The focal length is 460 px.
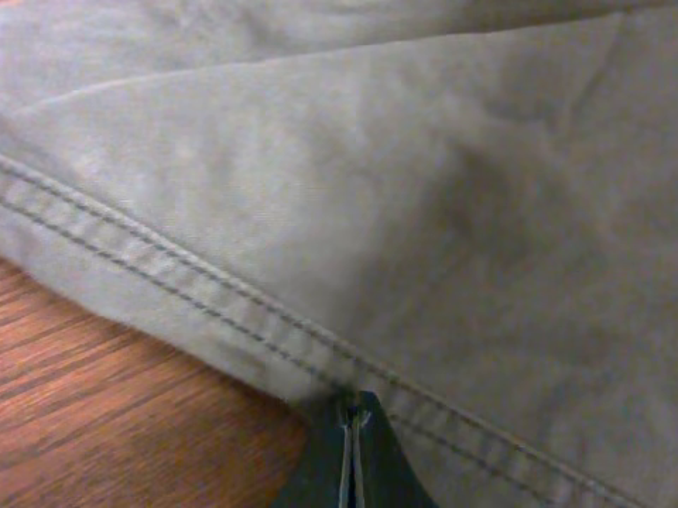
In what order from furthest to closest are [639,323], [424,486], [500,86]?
[500,86] > [639,323] > [424,486]

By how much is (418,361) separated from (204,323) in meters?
0.052

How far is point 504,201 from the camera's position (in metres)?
0.136

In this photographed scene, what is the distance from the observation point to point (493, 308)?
121 mm

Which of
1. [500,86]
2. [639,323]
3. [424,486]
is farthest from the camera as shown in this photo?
[500,86]

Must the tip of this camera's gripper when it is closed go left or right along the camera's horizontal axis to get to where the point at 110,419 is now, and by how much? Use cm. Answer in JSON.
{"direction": "left", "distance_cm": 5.2}

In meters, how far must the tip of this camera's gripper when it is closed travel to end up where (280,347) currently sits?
0.023

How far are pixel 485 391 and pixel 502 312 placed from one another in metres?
0.022

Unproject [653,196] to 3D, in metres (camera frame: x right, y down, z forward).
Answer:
(0.103, -0.019, 0.146)

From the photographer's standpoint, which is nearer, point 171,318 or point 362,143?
point 171,318

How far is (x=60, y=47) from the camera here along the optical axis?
14.3cm

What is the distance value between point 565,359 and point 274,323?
0.244 ft

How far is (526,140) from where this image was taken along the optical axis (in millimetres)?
148

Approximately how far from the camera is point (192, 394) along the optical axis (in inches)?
4.10

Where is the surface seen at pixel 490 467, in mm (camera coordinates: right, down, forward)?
(34, 48, 102)

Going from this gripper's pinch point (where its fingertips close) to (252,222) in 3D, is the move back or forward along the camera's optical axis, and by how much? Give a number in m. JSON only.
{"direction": "forward", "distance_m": 0.024}

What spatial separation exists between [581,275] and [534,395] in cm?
4.0

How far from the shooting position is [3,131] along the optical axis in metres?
0.122

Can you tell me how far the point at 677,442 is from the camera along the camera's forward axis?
10.7cm

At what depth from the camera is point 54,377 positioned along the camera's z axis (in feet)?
0.340

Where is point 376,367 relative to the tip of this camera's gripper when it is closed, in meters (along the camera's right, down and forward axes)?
(0.006, -0.007, 0.012)

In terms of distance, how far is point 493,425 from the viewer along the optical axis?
0.105 m

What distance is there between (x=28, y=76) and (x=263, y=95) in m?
0.068

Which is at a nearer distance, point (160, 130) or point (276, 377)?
point (276, 377)

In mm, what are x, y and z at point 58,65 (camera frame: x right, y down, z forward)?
(-84, -57, 140)

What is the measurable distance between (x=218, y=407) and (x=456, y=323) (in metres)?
0.062
